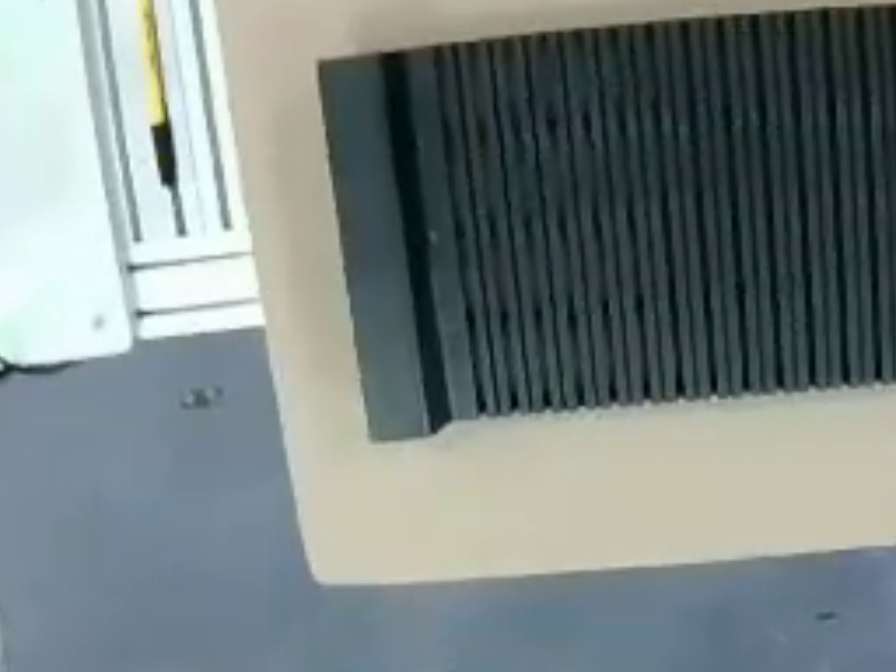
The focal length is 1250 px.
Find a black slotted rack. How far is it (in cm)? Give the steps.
Position in the image: (712, 208)
Endpoints: (830, 10), (862, 386)
Size in the image = sqrt((862 - 830)^2 + (386 - 10)^2) = 377 px
True size: about 17.7 cm
Distance = focal length * true size / size in the image = 1250 * 17.7 / 377 = 58.7 cm
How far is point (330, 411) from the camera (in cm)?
61.6
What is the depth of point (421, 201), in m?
0.561
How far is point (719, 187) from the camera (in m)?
0.562
